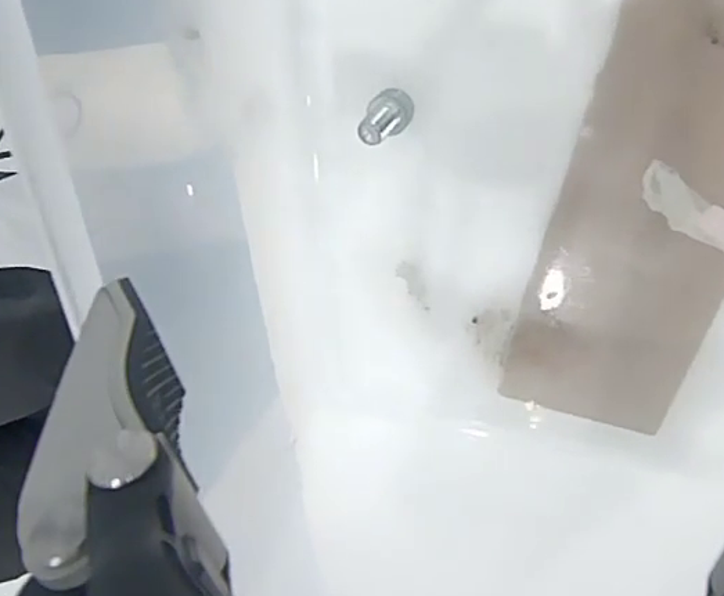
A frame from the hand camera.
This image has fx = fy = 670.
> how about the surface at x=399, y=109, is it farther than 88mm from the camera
yes
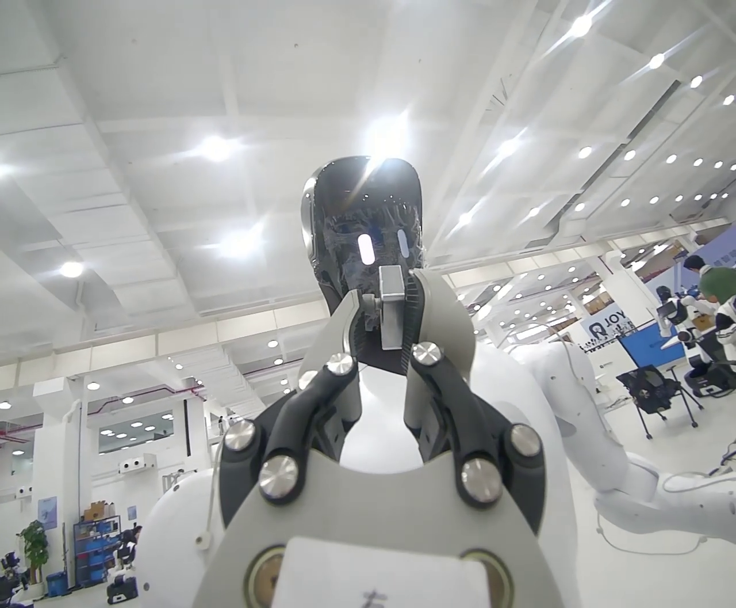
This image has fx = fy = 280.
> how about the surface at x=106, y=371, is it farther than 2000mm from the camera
yes
